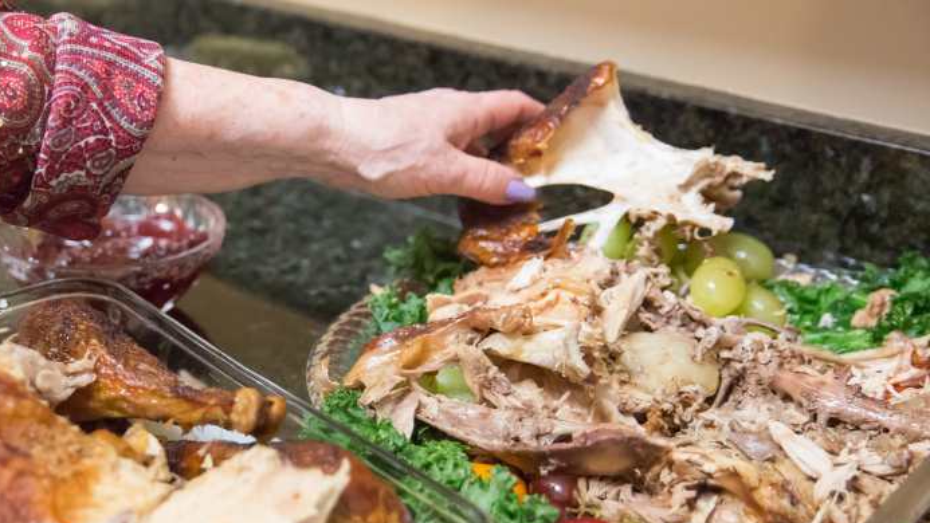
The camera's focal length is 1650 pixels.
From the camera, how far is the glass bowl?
93.4 cm

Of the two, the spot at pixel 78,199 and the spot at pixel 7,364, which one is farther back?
The spot at pixel 78,199

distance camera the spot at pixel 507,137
90.1 cm

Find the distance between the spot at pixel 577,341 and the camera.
74.0 cm

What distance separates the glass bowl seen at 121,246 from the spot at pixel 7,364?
28.4 cm

